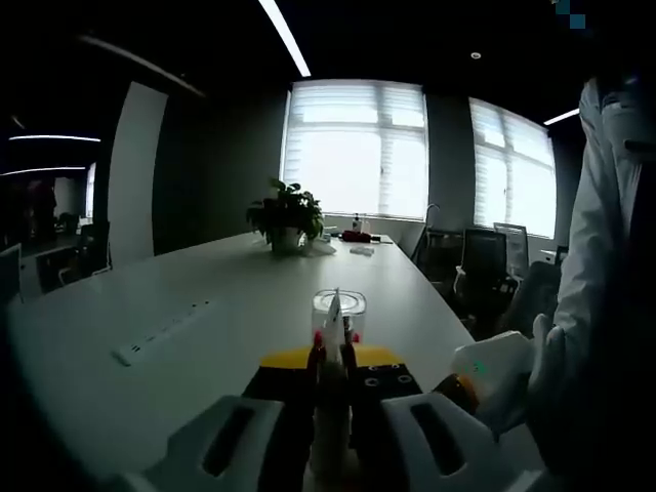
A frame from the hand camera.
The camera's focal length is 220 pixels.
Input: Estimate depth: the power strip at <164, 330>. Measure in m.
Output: 0.297 m
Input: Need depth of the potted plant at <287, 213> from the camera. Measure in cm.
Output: 98.3 cm
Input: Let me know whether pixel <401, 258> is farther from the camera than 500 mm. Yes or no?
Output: yes
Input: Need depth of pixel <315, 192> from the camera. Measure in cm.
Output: 249.2 cm
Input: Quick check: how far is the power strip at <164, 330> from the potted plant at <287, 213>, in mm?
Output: 762 mm
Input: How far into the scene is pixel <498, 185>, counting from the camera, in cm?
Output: 212.3 cm
